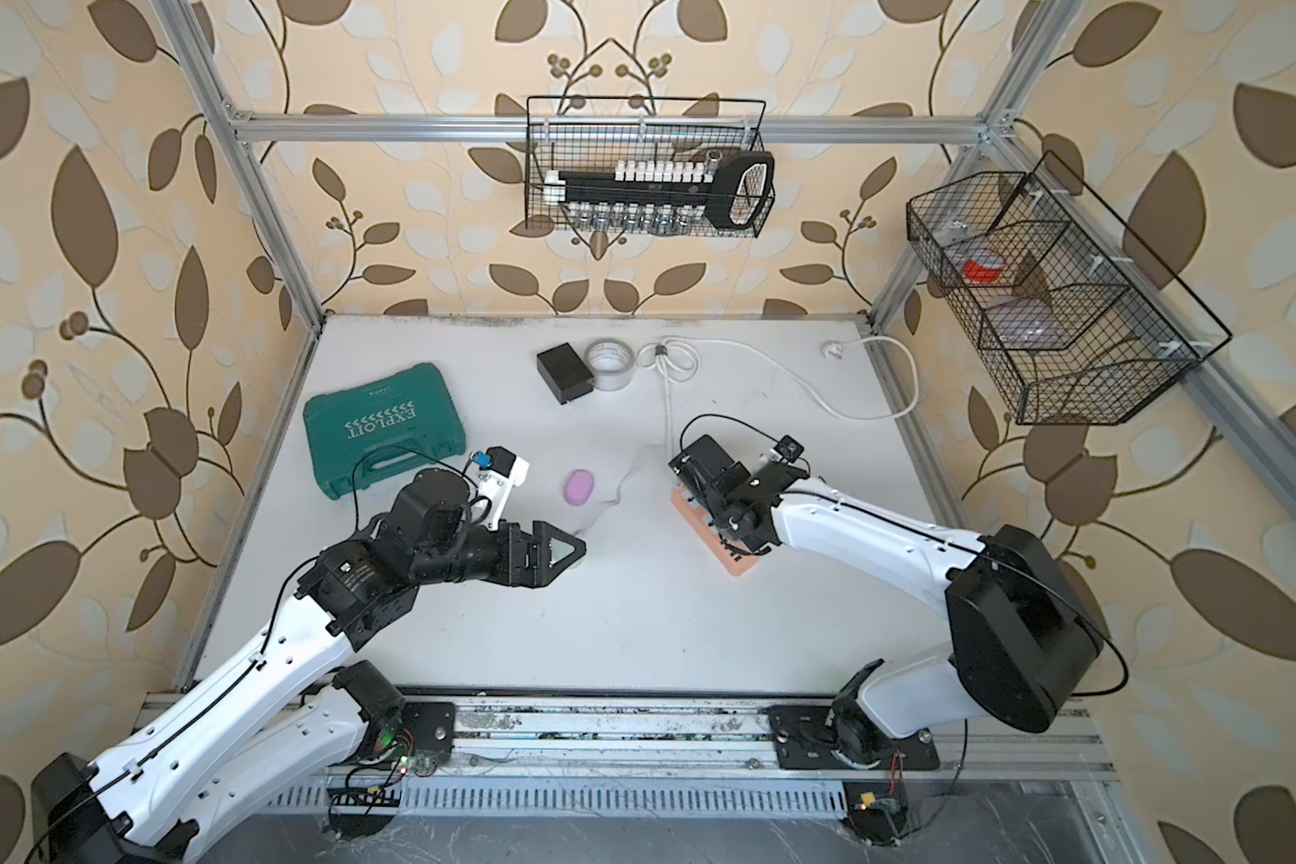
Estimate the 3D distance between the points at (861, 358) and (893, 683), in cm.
71.1
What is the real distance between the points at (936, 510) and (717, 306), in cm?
54.0
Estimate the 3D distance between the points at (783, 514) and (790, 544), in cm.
3.7
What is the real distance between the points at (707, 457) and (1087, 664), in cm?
36.1
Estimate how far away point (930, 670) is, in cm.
53.2
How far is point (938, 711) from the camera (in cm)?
55.0
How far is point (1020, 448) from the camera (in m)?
0.89
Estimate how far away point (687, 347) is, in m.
1.16
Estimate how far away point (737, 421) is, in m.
0.75
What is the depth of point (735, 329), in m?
1.22
